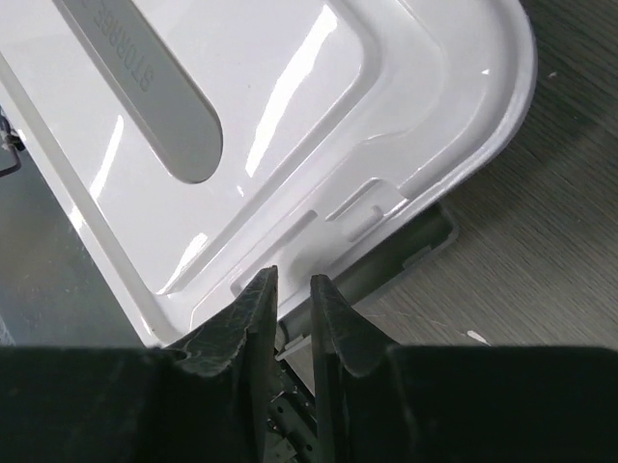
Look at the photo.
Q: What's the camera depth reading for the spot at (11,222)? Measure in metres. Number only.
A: 0.626
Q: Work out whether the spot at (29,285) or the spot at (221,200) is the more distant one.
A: spot at (29,285)
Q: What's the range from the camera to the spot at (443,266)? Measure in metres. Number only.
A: 0.280
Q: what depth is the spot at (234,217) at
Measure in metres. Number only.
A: 0.167
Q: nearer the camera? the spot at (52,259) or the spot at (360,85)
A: spot at (360,85)
